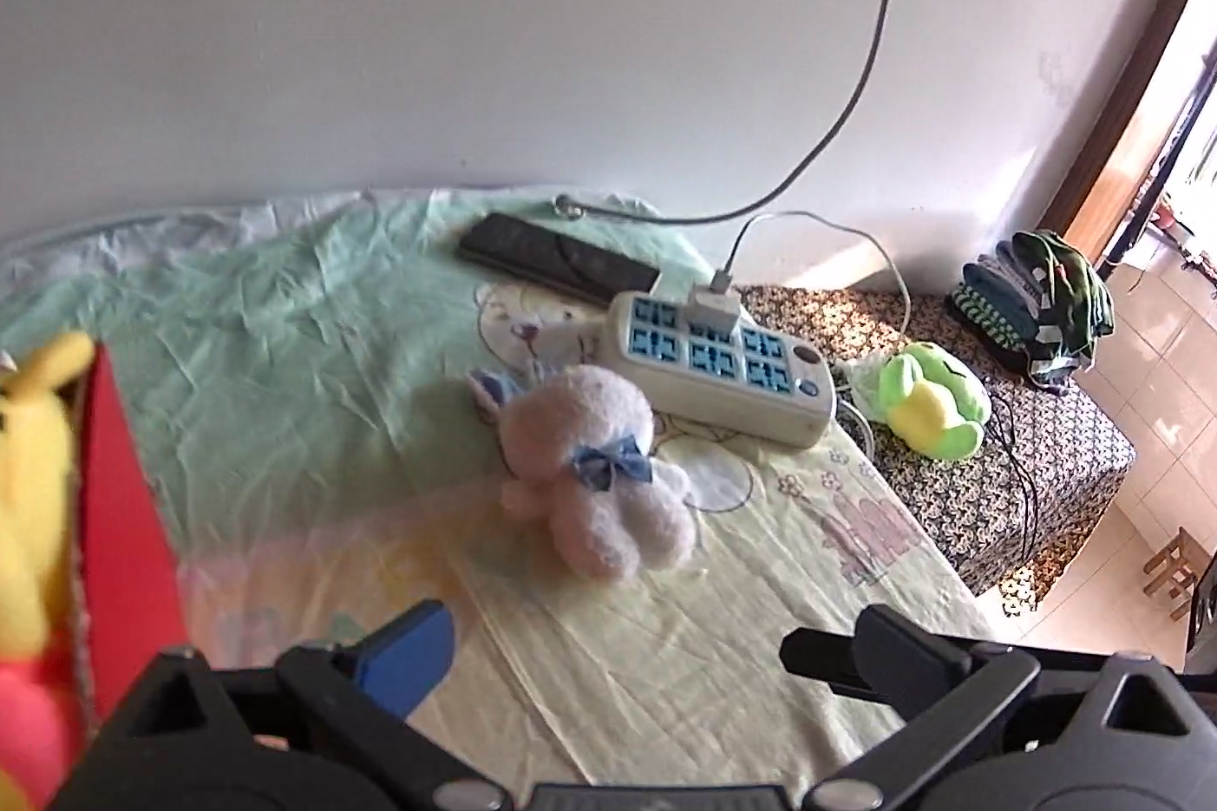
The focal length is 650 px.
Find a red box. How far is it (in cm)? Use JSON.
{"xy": [126, 518], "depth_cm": 16.7}
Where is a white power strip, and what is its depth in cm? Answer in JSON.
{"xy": [720, 366], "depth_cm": 42.8}
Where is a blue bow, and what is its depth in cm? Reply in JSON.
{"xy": [598, 474], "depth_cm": 31.3}
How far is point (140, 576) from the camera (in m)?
0.171
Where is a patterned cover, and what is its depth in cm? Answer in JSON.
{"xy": [1032, 474], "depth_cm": 78.7}
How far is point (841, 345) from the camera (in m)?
0.850
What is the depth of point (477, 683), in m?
0.262
